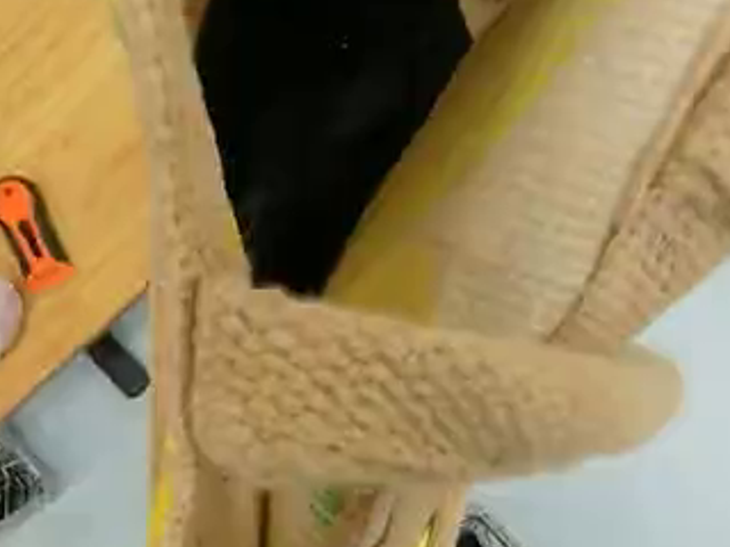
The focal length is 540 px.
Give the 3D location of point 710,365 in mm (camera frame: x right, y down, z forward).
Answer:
(737, 211, 1296)

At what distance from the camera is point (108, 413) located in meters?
1.14

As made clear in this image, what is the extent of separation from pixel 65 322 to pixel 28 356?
5.1 cm

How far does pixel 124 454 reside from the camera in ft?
3.74

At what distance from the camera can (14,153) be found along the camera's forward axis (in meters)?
0.51

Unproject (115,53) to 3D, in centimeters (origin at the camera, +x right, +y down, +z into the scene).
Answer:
(-23.1, -19.9, 53.2)

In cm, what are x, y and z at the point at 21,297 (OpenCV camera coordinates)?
(-33.2, 1.9, 49.9)

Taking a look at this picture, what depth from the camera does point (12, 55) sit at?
522 millimetres

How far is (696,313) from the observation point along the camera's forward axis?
1.30 metres

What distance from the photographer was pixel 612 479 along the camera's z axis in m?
1.25

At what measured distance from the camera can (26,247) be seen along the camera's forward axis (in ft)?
1.61

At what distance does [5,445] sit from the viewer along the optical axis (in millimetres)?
1042

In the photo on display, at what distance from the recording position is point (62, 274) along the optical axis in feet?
1.65
